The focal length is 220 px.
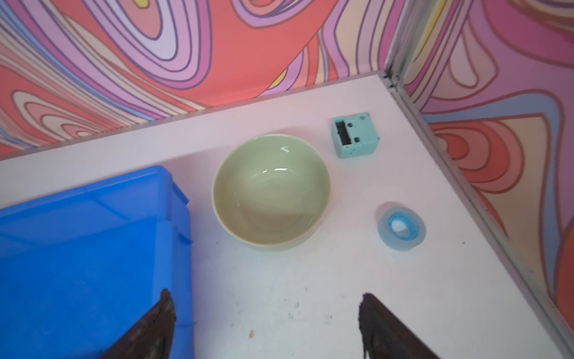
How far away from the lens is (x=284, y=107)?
437 millimetres

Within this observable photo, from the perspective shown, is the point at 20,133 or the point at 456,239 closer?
the point at 456,239

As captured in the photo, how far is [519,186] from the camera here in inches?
12.32

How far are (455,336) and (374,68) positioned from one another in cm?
46.3

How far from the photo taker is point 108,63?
0.37 m

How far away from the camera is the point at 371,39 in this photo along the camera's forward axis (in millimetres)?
446

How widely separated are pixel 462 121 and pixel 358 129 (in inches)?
6.84

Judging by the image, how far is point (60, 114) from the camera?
41.3cm

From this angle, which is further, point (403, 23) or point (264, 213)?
point (403, 23)

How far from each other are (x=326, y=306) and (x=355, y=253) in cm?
7.2

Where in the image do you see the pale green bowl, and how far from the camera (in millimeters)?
[272,191], 345 millimeters

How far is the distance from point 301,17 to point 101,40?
0.35m

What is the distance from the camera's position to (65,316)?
0.26 m

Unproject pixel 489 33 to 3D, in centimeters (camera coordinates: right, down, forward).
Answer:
(26.9, -18.2, 31.7)

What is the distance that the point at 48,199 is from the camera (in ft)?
0.80

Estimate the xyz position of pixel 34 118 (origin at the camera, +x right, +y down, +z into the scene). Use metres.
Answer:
(-0.532, -0.121, 0.407)

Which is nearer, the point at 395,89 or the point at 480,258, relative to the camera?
the point at 480,258

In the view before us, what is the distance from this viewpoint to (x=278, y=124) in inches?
16.41
